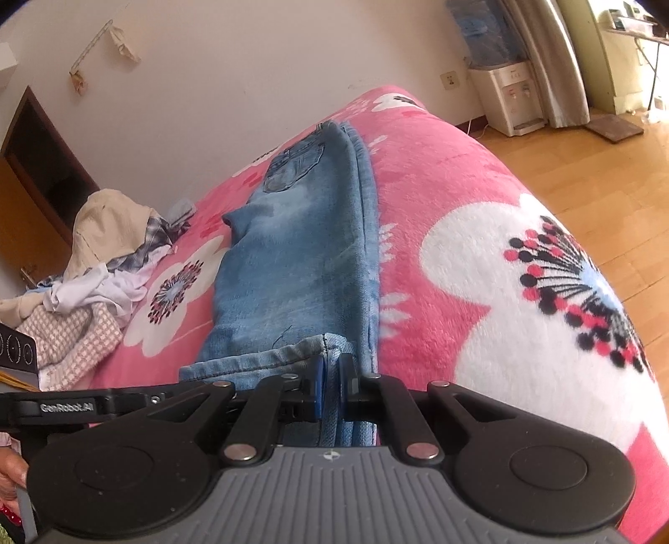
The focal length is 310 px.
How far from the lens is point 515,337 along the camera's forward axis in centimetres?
14.0

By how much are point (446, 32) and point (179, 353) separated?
64.96 inches

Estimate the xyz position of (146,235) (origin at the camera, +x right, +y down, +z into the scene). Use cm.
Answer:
(-41.7, -11.4, 60.6)

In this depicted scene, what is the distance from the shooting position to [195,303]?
1.225 ft

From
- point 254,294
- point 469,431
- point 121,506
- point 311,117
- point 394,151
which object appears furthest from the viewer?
point 311,117

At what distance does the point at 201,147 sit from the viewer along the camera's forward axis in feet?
4.940

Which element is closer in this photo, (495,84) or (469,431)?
(469,431)

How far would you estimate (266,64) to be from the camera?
4.017 feet

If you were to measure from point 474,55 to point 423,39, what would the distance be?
26.2 centimetres

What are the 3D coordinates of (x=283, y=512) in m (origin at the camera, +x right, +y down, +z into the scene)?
(-0.008, 0.037, 0.041)

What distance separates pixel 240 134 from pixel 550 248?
1.644m

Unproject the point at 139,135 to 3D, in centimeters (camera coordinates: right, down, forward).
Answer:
(-113.3, -88.8, 142.0)

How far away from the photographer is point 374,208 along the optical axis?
276 mm

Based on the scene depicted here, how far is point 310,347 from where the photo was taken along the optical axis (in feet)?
0.500

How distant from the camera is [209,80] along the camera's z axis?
4.132ft

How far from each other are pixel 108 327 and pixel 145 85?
1.574 metres

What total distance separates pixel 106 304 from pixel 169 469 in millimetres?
524

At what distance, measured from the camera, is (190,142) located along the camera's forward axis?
148.1 centimetres

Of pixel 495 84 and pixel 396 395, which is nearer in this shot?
pixel 396 395

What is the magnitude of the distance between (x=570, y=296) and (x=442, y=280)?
0.082m

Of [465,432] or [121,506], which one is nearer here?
[121,506]

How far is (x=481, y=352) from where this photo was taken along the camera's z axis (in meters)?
0.145

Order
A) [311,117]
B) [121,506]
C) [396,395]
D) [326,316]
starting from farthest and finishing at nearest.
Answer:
[311,117]
[326,316]
[396,395]
[121,506]
